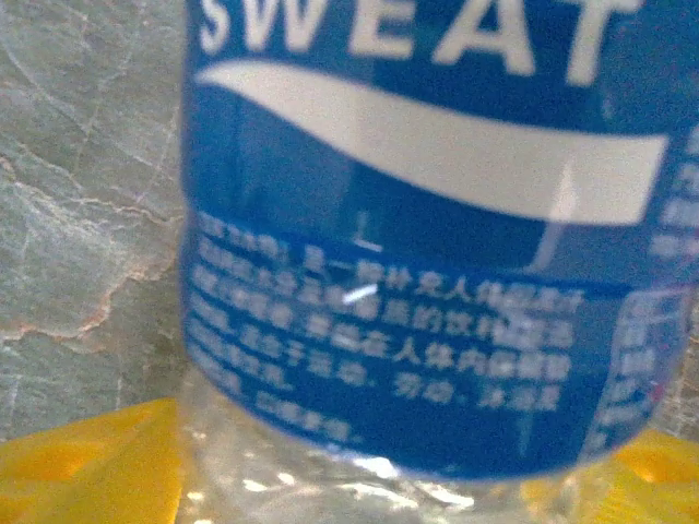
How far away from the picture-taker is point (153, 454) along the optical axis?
0.259 ft

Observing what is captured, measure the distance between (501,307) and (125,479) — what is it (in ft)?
0.22

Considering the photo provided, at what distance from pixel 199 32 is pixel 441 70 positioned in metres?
0.05

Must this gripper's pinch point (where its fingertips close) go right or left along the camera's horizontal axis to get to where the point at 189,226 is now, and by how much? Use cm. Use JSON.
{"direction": "left", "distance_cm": 3.5}

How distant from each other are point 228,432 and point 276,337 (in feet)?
0.13

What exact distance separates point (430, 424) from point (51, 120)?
0.09 meters

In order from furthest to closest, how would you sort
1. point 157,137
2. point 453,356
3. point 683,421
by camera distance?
1. point 683,421
2. point 157,137
3. point 453,356

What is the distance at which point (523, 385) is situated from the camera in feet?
0.21

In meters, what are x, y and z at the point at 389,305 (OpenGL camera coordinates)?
(0.005, -0.007, -0.064)

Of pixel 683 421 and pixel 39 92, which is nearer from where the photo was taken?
pixel 39 92

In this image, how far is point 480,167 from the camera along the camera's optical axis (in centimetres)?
6.6

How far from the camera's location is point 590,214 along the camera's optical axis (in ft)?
0.23

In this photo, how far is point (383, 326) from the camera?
6.4 centimetres

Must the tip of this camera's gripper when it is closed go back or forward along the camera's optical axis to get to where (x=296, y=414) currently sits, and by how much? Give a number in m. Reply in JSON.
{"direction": "back", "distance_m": 0.023}

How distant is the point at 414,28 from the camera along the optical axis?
64 millimetres

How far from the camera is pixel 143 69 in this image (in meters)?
0.08

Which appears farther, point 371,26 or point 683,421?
point 683,421

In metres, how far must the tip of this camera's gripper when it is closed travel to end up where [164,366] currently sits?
0.05

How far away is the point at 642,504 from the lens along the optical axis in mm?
56

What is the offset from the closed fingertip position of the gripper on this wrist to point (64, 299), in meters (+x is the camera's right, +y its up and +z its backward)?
(-0.064, 0.026, 0.000)

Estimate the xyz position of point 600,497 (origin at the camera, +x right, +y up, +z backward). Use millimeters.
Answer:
(38, -37, -66)

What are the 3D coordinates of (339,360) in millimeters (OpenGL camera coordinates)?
(-2, -16, -66)

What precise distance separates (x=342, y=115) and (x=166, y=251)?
0.168 feet

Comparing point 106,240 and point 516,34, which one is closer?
point 516,34

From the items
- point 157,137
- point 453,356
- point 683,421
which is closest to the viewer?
point 453,356

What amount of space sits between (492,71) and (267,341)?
5.6 centimetres

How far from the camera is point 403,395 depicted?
0.211 ft
